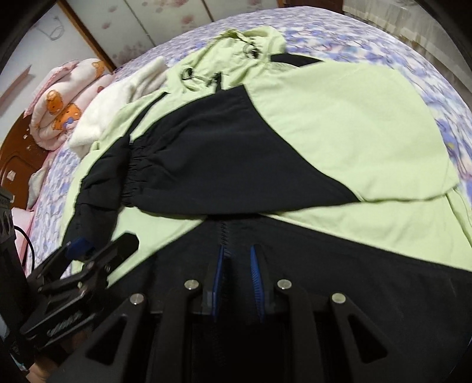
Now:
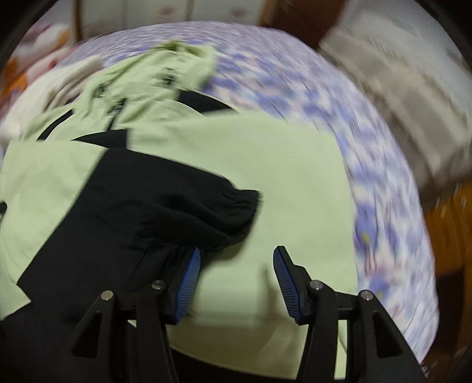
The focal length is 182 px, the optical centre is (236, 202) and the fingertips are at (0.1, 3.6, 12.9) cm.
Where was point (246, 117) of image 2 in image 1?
[333, 64]
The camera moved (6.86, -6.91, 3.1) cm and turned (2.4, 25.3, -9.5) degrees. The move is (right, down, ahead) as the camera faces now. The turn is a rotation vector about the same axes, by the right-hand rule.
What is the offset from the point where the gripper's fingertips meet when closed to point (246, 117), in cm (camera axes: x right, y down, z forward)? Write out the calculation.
Match in image 1: (333, 64)
Lens distortion: too large to triangulate
Depth by eye ≈ 20.0 cm
Right of the camera ≈ 1.1 cm
Down from the camera ≈ -10.3 cm
Offset = (right, down, depth) − fingertips = (1.1, -10.3, 20.0) − (0.1, 3.6, 12.9) = (1.0, -13.9, 7.1) cm
Would closing now pinch that exact spot? no
